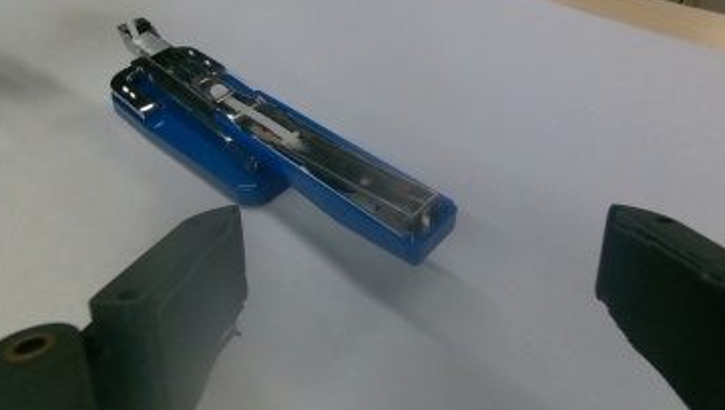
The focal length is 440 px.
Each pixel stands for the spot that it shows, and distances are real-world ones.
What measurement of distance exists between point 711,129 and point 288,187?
21.4cm

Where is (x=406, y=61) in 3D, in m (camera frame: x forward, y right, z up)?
(0.269, 0.028, 0.089)

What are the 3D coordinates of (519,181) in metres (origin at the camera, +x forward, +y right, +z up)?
(0.197, 0.072, 0.011)

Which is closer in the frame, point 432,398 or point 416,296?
point 432,398

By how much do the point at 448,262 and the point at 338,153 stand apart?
61 mm

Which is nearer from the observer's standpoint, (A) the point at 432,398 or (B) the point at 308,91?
(A) the point at 432,398

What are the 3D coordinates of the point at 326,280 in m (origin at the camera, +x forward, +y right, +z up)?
(0.171, -0.014, -0.029)

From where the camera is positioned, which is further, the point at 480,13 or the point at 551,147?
the point at 480,13

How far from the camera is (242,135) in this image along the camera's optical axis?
7.34 inches

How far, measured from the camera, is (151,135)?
0.742ft

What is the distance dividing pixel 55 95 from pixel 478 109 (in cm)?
25.1

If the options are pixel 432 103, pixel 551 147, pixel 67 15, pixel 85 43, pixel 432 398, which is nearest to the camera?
pixel 432 398

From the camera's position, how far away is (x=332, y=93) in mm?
252

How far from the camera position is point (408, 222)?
0.456 feet

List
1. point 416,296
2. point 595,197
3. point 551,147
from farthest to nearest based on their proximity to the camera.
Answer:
point 551,147
point 595,197
point 416,296

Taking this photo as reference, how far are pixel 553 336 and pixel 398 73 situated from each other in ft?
0.569

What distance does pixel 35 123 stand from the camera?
0.826 feet

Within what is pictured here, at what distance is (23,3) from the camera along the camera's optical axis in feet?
1.178

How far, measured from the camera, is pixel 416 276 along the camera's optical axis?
0.556 ft

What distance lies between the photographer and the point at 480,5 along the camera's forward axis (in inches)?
12.26

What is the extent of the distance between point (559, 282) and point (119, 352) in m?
0.148

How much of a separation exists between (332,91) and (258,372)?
0.528 feet

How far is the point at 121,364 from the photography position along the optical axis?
0.211 ft
